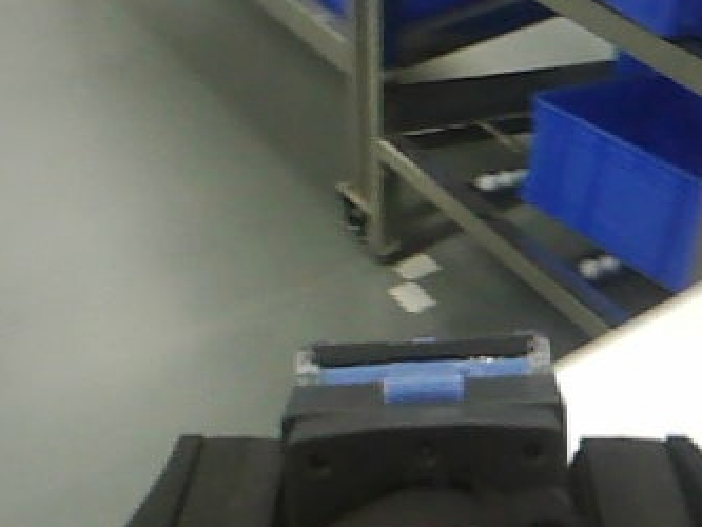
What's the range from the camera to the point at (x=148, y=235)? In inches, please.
Approx. 75.4 inches.

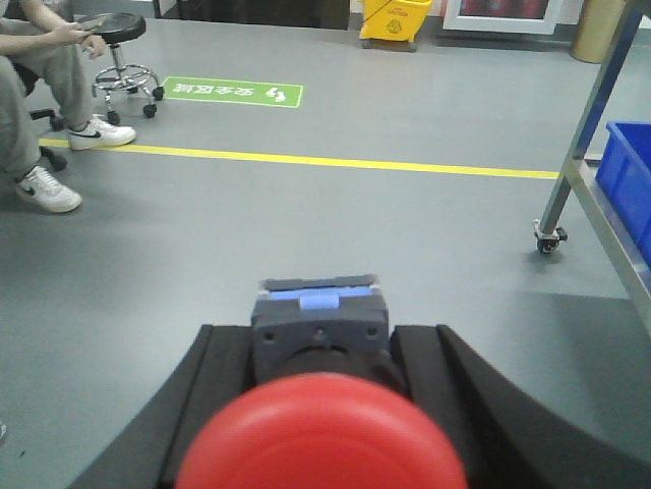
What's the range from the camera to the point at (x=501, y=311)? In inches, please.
Approx. 60.3 inches.

